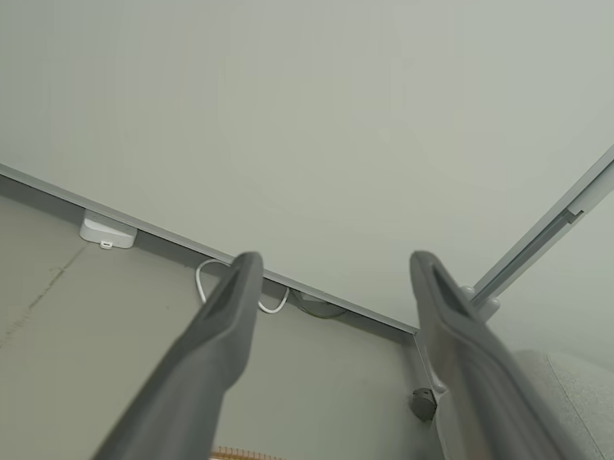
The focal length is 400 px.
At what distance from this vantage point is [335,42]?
0.591 metres

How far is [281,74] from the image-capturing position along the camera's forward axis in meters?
0.617

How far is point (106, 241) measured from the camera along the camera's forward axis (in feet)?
2.570

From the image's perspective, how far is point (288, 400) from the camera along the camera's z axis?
705mm

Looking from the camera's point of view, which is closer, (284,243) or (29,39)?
(29,39)

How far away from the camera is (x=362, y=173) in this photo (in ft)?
2.319

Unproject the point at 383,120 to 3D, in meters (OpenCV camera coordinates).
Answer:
(0.127, -0.181, 0.652)

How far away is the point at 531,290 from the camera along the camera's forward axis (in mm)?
856

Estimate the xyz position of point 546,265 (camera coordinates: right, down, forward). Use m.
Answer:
(0.521, 0.078, 0.814)

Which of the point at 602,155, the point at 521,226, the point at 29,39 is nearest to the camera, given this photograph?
the point at 29,39

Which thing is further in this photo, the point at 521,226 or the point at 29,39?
the point at 521,226

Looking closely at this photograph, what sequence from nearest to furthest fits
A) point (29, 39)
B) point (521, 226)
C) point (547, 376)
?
1. point (547, 376)
2. point (29, 39)
3. point (521, 226)

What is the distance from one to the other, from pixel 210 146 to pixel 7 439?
0.475 metres

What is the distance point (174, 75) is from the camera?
625mm

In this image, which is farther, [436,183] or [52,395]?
[436,183]

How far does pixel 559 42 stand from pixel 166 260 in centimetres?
79.9

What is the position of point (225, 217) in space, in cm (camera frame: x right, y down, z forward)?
(-14.7, -2.3, 76.0)

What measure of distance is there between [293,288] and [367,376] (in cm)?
24.8

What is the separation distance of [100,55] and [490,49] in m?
0.583

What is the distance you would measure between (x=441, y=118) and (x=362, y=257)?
1.024 ft

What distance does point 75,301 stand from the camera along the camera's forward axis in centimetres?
66.7

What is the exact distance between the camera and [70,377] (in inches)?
22.55

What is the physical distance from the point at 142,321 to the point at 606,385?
741 mm
